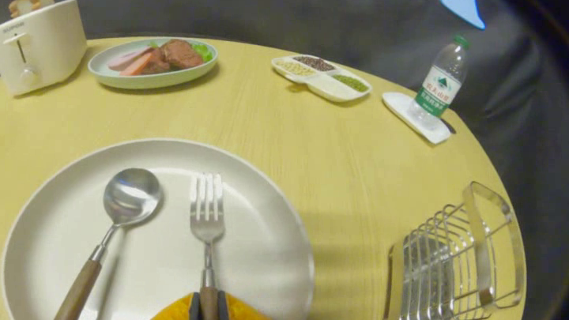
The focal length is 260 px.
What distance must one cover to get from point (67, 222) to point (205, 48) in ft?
1.32

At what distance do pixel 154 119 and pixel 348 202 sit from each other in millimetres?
234

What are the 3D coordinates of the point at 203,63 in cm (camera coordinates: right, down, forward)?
(-11.4, -17.9, 37.0)

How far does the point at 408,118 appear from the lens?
1.451 ft

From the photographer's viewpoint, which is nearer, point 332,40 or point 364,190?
point 364,190

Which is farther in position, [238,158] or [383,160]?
[383,160]

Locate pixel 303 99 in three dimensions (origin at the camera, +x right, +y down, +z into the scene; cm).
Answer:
(3.3, -10.5, 39.0)

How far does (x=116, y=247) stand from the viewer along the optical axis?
0.14 m

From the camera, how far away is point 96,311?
104 mm

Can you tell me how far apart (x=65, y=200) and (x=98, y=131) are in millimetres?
120

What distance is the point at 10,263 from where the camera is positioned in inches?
3.18

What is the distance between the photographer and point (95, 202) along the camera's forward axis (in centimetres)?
16.0

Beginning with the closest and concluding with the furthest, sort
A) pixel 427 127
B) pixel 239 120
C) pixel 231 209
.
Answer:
1. pixel 231 209
2. pixel 239 120
3. pixel 427 127

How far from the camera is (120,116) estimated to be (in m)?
0.26

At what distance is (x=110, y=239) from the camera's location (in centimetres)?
13.4

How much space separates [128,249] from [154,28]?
0.74 meters

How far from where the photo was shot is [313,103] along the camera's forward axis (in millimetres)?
390

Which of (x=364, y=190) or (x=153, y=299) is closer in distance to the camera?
(x=153, y=299)

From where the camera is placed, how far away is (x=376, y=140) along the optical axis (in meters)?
0.36

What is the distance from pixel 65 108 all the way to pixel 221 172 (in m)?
0.26

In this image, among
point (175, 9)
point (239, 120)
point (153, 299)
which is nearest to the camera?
point (153, 299)

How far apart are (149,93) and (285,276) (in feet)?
1.01

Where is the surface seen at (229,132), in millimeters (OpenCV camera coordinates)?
(-59, -36, 283)
